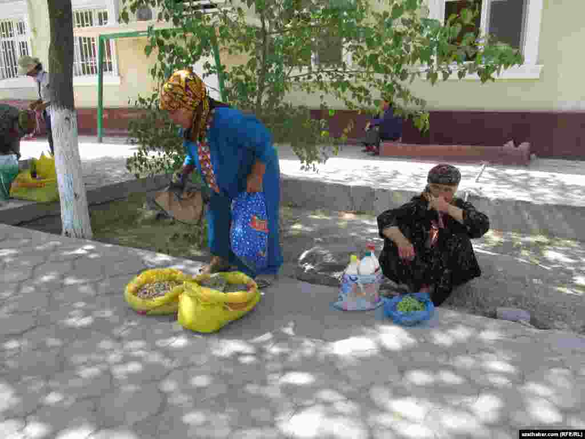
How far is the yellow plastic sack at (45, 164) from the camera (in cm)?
561.7
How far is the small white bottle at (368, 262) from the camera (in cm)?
300.4
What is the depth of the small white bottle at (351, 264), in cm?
301.2
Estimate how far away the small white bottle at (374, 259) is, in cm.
305.7
